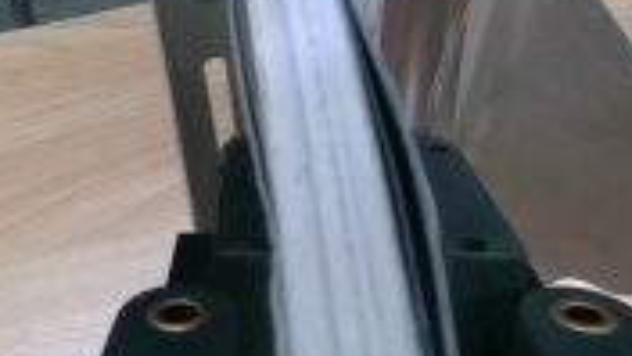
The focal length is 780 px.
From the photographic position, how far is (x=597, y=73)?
0.204 metres

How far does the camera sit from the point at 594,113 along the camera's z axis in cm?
21.1

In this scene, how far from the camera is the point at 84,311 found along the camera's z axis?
0.311m

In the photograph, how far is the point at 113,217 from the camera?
0.332 meters

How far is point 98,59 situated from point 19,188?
0.254ft

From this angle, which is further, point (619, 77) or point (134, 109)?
point (134, 109)

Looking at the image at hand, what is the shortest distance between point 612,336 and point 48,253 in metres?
0.288

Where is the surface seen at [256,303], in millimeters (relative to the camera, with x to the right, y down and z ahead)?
(-6, 13, 79)

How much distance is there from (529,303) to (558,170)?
0.552ft

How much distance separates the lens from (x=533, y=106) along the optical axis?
23.9 cm

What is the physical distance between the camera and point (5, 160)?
34.6 cm

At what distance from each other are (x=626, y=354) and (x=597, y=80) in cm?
14.7

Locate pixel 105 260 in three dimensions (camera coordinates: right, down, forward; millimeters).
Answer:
(-88, 35, 322)

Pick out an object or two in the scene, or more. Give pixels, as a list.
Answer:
- pages [342,163]

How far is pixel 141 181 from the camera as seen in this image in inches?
13.45

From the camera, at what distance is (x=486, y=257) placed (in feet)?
0.266
